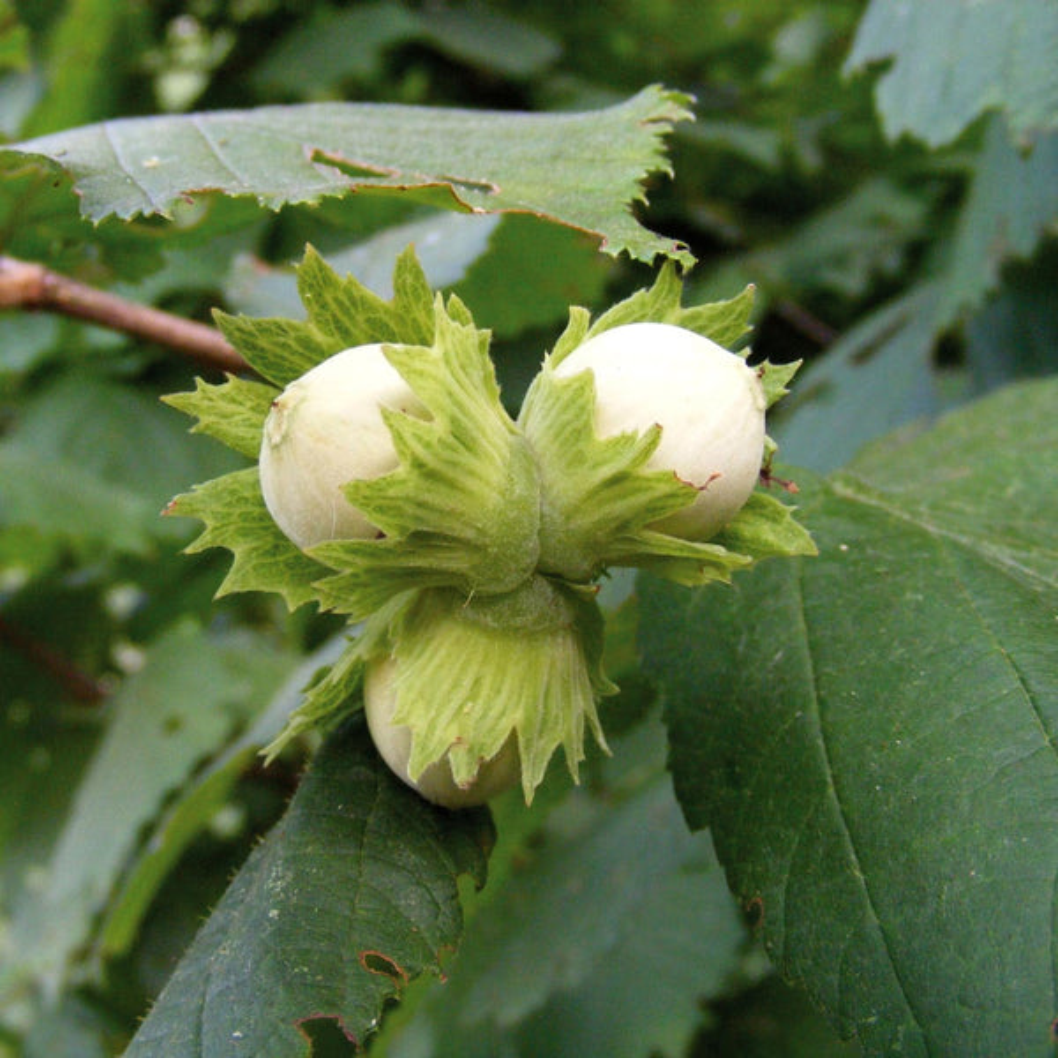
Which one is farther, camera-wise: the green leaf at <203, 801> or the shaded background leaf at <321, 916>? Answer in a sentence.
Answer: Of the green leaf at <203, 801> and the shaded background leaf at <321, 916>, the one sitting further away is the green leaf.
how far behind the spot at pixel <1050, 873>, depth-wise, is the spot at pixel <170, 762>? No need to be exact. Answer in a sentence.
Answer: Along the optical axis, the spot at pixel <170, 762> is offset behind the spot at pixel <1050, 873> by 0.13 meters.
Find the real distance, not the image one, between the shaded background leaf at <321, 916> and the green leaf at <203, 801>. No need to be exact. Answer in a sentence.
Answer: The actual distance between the shaded background leaf at <321, 916> and the green leaf at <203, 801> is close to 0.06 meters.
